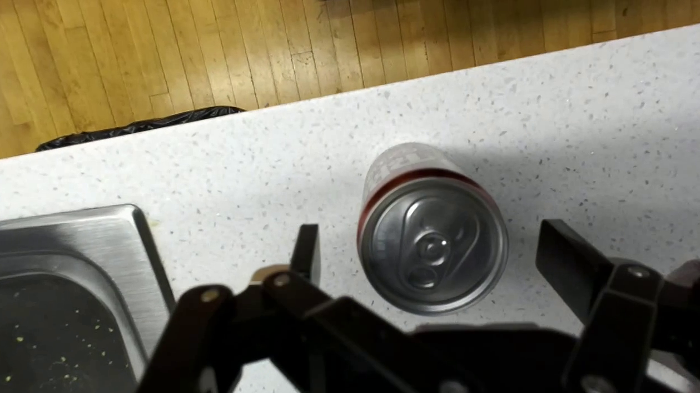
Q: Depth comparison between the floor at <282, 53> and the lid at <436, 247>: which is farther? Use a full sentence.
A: Of the floor at <282, 53> and the lid at <436, 247>, the one with the larger depth is the floor.
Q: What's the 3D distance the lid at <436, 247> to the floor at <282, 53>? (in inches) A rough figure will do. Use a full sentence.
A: The real-world distance between the lid at <436, 247> and the floor at <282, 53> is approximately 39 inches.
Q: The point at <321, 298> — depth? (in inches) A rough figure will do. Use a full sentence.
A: The point at <321, 298> appears at a camera distance of 4 inches.
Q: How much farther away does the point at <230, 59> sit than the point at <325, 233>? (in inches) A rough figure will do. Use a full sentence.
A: The extra depth of the point at <230, 59> over the point at <325, 233> is 32 inches.
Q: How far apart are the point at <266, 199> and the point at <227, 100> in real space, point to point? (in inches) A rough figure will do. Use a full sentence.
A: The point at <266, 199> and the point at <227, 100> are 37 inches apart.
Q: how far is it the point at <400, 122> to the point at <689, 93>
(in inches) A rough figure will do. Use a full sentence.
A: Taking depth into account, the point at <400, 122> and the point at <689, 93> are 6 inches apart.
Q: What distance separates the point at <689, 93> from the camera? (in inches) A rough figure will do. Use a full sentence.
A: Along the camera's viewing axis, the point at <689, 93> is 9 inches out.
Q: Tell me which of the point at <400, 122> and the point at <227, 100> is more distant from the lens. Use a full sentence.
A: Comparing how far the point at <400, 122> and the point at <227, 100> are from the camera, the farther is the point at <227, 100>.
